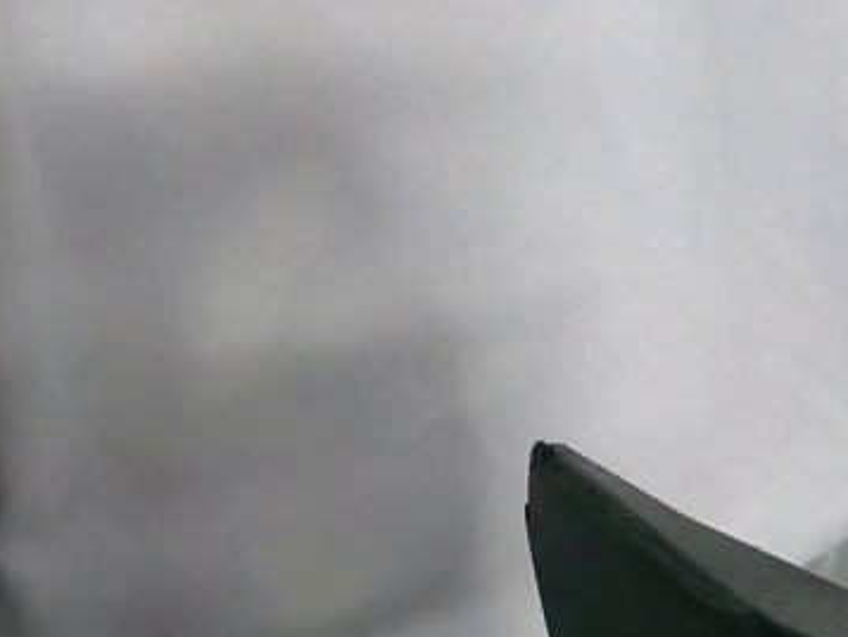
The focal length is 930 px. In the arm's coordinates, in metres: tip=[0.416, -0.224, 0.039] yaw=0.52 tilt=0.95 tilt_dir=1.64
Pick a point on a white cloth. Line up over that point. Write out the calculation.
White cloth: at (288, 146)
Spot straight below the gripper: (232, 451)
Error right in the image ≈ 0.010 m
Error up in the image ≈ 0.052 m
Image right, in the arm's axes = (cos(yaw), sin(yaw)) = (cos(0.52), sin(0.52)) = (0.868, 0.497)
Image up, in the arm's axes = (-sin(yaw), cos(yaw)) = (-0.497, 0.868)
Move = error right × image right + error up × image up = 0.010 × (0.868, 0.497) + 0.052 × (-0.497, 0.868) = (-0.017, 0.050) m
Goal = tip + move = (0.416, -0.224) + (-0.017, 0.050) = (0.399, -0.174) m
Distance to move = √((-0.017)² + 0.050²) = 0.053 m
Lined up already (within 0.02 m)? 0.053 ≥ 0.02, so no
